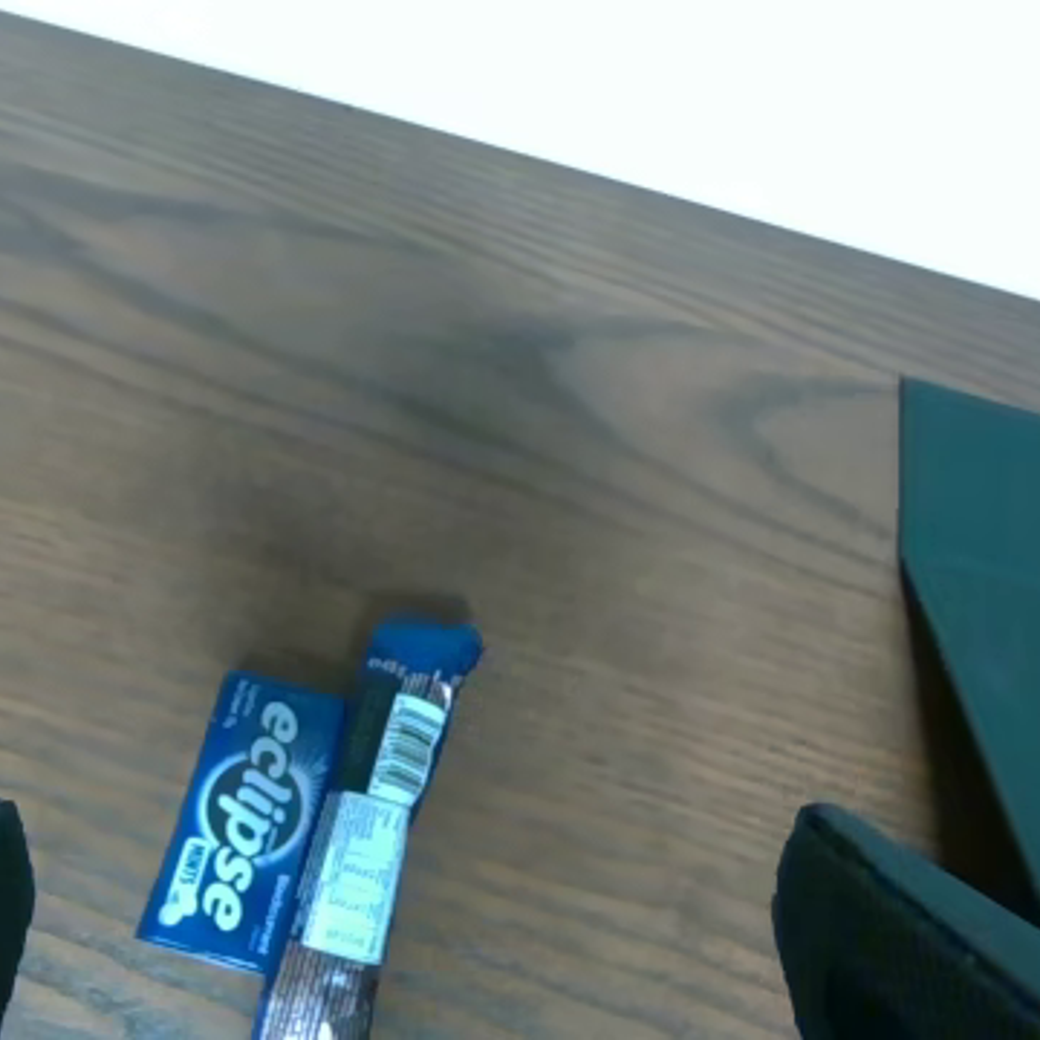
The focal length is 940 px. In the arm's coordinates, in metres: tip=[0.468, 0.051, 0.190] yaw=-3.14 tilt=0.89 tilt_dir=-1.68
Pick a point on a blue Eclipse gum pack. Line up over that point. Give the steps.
Blue Eclipse gum pack: at (221, 905)
Going straight down, the gripper lands at: (305, 913)
Offset right in the picture ≈ -0.022 m
Offset up in the picture ≈ 0.001 m
Picture right, in the arm's axes = (cos(yaw), sin(yaw)) = (cos(-3.14), sin(-3.14)) = (-1.000, -0.002)
Picture up, in the arm's axes = (-sin(yaw), cos(yaw)) = (0.002, -1.000)
Move = offset right × picture right + offset up × picture up = -0.022 × (-1.000, -0.002) + 0.001 × (0.002, -1.000) = (0.022, -0.001) m
New position = tip + move = (0.468, 0.051) + (0.022, -0.001) = (0.490, 0.050) m
Length of the move = √(0.022² + (-0.001)²) = 0.022 m
Lined up to begin with (within 0.02 m)? 0.022 ≥ 0.02, so no
